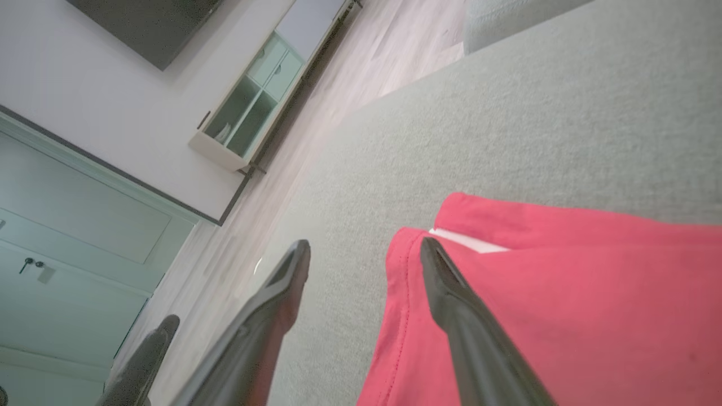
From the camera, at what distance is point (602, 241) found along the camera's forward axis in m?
0.12

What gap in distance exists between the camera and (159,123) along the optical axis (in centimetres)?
195.1

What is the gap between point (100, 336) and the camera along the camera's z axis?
8.288ft

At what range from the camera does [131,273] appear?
8.459 ft

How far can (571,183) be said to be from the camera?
0.16 metres

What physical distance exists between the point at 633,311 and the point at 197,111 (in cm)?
256.7

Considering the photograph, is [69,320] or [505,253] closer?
[505,253]

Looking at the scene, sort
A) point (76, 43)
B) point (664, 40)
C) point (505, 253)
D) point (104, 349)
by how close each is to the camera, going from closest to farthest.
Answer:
point (505, 253) < point (664, 40) < point (76, 43) < point (104, 349)

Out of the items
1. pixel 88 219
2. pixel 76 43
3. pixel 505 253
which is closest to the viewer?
pixel 505 253

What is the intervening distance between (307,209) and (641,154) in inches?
14.19

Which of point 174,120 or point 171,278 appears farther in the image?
point 171,278

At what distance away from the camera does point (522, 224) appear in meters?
0.15

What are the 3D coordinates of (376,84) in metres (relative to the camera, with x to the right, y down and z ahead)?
(0.079, -0.743, 1.460)

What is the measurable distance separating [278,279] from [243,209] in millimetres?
2262

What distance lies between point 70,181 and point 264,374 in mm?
3175

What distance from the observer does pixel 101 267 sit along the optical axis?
242.6 cm

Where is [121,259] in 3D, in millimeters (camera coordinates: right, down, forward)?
(-2220, 311, 2511)

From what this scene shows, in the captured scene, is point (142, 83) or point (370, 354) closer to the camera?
point (370, 354)

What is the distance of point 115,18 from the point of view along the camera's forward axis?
169.8 centimetres

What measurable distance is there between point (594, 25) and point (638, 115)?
4.68 inches

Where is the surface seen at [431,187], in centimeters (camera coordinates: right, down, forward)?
(6.1, -3.3, 24.4)

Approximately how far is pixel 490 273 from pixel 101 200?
3.17m

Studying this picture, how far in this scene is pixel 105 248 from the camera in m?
2.38
